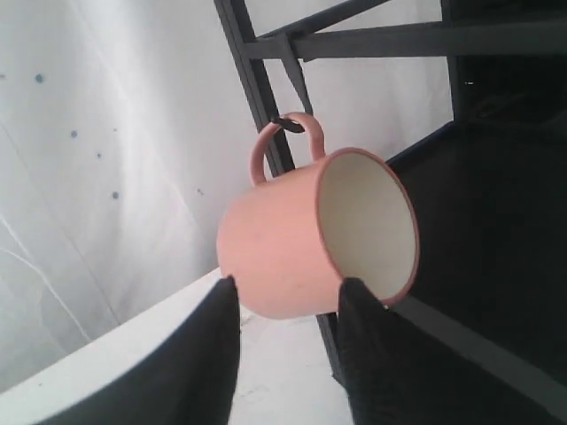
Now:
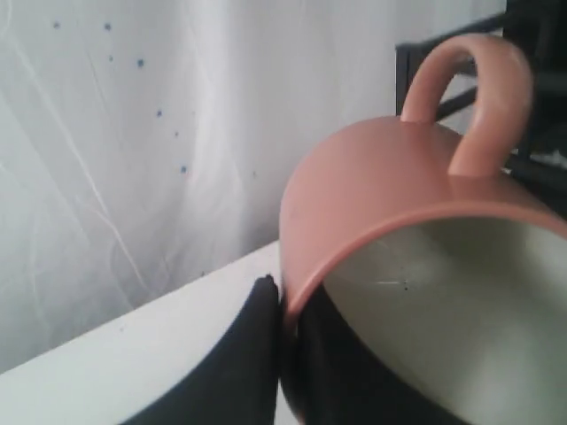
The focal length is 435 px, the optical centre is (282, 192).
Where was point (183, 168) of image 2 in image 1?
[115, 194]
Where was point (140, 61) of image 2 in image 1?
[39, 76]
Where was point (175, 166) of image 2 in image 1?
[104, 191]
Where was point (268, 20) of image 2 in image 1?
[181, 19]
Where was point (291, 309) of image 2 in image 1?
on the gripper
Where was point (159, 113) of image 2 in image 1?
[74, 134]
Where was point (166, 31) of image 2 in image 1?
[63, 41]
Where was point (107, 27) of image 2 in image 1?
out of view
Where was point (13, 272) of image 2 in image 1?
out of view
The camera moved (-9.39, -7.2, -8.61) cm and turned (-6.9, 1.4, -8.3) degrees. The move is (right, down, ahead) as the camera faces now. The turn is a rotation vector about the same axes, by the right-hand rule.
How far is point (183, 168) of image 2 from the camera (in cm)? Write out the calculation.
In image 1: (115, 194)
Lens distortion: small
With the camera's turn undone = (115, 194) rotated by (6.9, -1.4, 8.3) degrees = (106, 116)
Disparity in x = 106 − 183 = -77 px
Pixels from centre = 106 − 282 = -176 px
Depth = (focal length × move right − pixels from centre × move ahead) / disparity = (435 × (-9.39) − (-176) × (-8.61)) / (-77) = (-4084.65 − 1515.36) / (-77) = -5600.01 / (-77) = 72.7 cm
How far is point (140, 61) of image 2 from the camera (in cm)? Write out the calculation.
In image 1: (39, 76)
Lens distortion: small
With the camera's turn undone = (39, 76) rotated by (6.9, -1.4, 8.3) degrees = (38, -22)
Disparity in x = 38 − 140 = -102 px
Pixels from centre = 38 − 282 = -244 px
Depth = (focal length × move right − pixels from centre × move ahead) / disparity = (435 × (-9.39) − (-244) × (-8.61)) / (-102) = (-4084.65 − 2100.84) / (-102) = -6185.49 / (-102) = 60.6 cm
